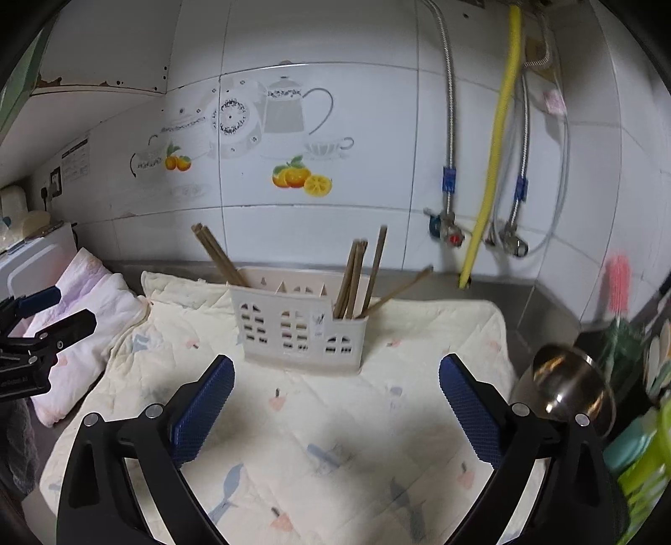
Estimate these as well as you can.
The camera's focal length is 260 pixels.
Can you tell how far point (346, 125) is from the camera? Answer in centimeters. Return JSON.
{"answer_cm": 35.1}

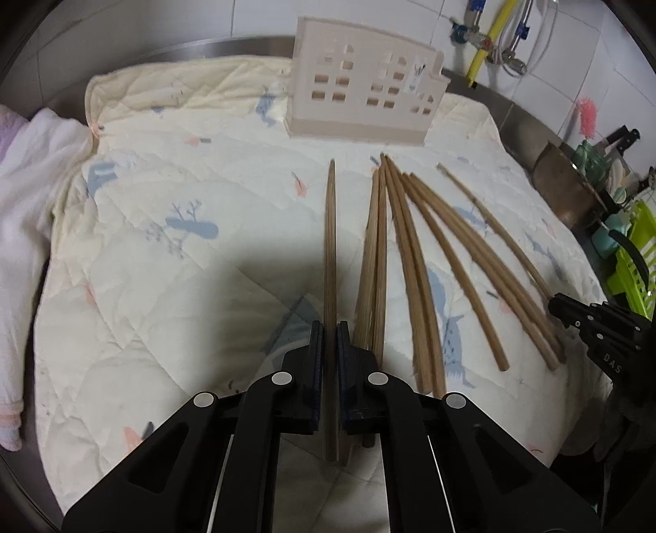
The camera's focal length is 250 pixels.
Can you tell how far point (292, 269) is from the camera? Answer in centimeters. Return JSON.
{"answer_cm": 16.0}

